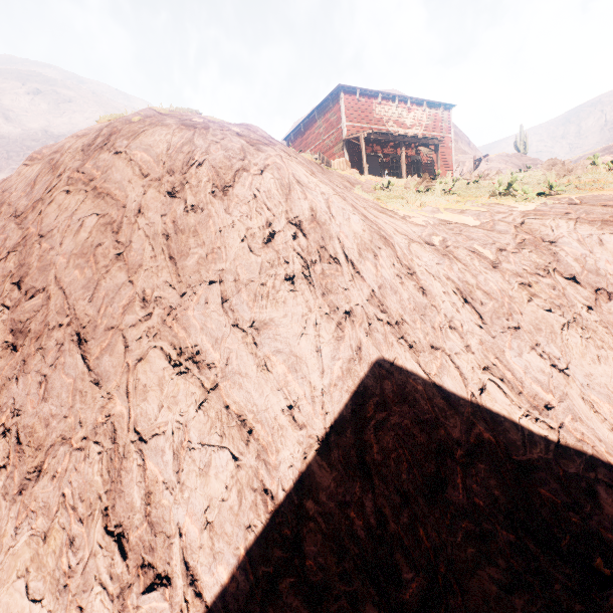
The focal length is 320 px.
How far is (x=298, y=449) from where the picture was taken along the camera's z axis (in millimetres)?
3672

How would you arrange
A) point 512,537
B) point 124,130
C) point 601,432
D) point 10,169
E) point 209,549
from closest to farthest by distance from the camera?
1. point 209,549
2. point 512,537
3. point 601,432
4. point 124,130
5. point 10,169

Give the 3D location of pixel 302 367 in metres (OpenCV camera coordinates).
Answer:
(-0.05, 0.78, 4.10)

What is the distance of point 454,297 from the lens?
4.89 meters

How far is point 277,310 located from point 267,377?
910mm

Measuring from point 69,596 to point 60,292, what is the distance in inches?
138

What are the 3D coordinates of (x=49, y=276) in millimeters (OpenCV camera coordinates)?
(-3785, -437, 4673)

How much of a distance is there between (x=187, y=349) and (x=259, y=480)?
1.76 metres

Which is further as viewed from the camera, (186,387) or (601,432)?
(601,432)

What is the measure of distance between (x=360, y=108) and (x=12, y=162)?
80604 millimetres

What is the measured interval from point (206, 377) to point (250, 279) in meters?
1.43

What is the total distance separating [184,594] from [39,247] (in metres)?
5.20

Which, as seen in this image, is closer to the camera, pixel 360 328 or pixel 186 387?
pixel 186 387

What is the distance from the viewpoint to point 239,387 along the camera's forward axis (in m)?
3.87

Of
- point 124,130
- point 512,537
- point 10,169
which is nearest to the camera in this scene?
point 512,537

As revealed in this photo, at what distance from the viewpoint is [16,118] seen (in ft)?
249

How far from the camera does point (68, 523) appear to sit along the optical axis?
311 cm

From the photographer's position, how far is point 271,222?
482cm

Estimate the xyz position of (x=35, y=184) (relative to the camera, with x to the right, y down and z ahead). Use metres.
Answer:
(-5.46, -2.46, 6.39)

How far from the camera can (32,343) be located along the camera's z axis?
414 centimetres

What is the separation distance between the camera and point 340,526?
3273mm

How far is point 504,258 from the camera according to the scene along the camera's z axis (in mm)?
5520
